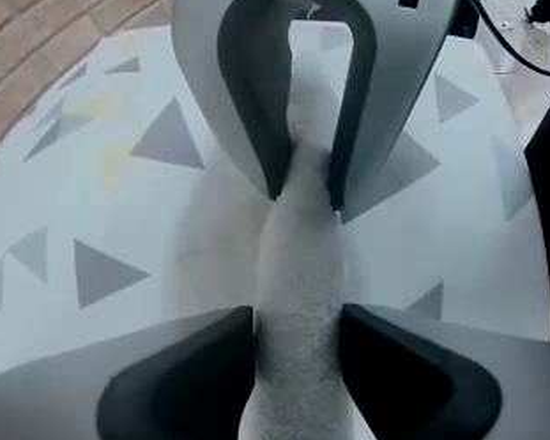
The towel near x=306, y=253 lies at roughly 4.9 in from the camera.
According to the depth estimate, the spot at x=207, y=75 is 3.6 in from the camera.
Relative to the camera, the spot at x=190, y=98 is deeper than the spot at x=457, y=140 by 2.9 in.
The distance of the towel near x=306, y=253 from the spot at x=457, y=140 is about 6.1 in.
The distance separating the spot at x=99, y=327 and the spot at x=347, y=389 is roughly 5.9 in.
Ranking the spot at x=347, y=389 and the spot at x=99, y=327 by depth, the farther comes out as the spot at x=99, y=327.
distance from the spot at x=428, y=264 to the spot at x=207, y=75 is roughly 5.9 in
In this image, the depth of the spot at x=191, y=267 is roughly 6.5 in.
